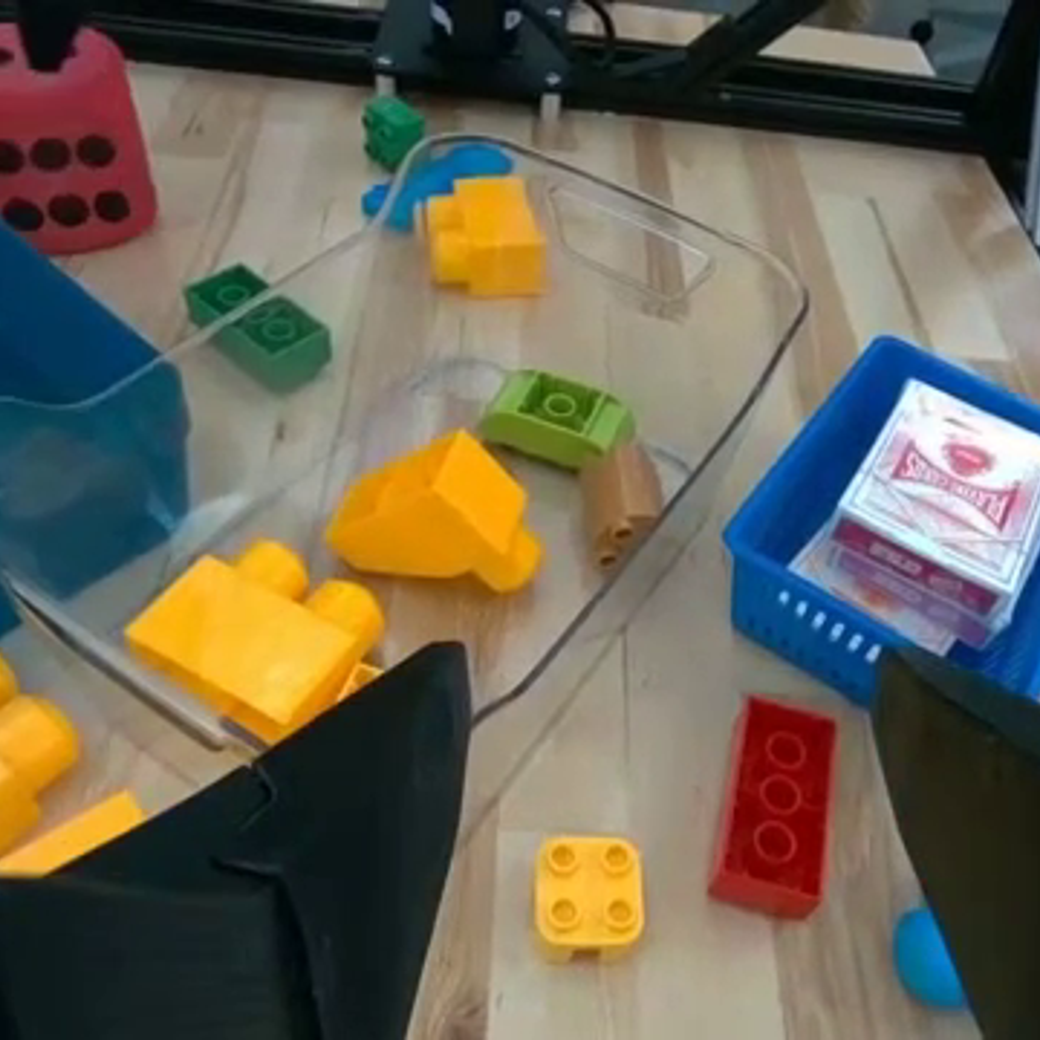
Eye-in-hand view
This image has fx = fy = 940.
1. Is the small yellow plate at pixel (590, 888) to the left or right of the red brick at pixel (775, 801) in the image?
left
2. Is the red brick at pixel (775, 801) less than 0.02 m in width? True or false?
false
3. With the gripper camera view in mind, would the small yellow plate at pixel (590, 888) be narrower than 0.02 m? True or false?
false
